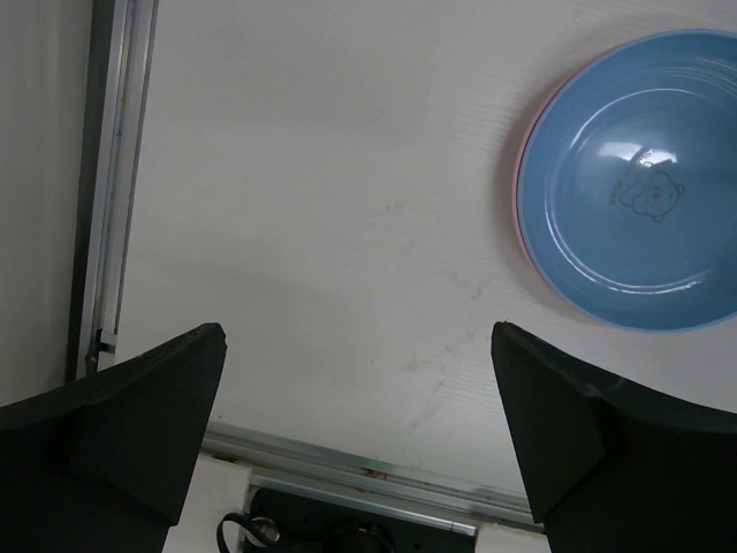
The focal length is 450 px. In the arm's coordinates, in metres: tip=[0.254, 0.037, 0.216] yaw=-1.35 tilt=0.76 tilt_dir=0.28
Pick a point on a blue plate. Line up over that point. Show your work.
Blue plate: at (628, 183)
Where the gripper would land: (380, 268)
Offset right in the picture ≈ 0.178 m
Offset up in the picture ≈ 0.062 m
Picture right, in the arm's axes = (cos(yaw), sin(yaw)) = (cos(-1.35), sin(-1.35)) = (0.219, -0.976)
Picture up, in the arm's axes = (-sin(yaw), cos(yaw)) = (0.976, 0.219)
Move = offset right × picture right + offset up × picture up = 0.178 × (0.219, -0.976) + 0.062 × (0.976, 0.219) = (0.099, -0.160) m
Goal = tip + move = (0.254, 0.037) + (0.099, -0.160) = (0.353, -0.123) m
Length of the move = √(0.099² + (-0.160)²) = 0.188 m
Lined up before the move (within 0.02 m)? 0.188 ≥ 0.02, so no
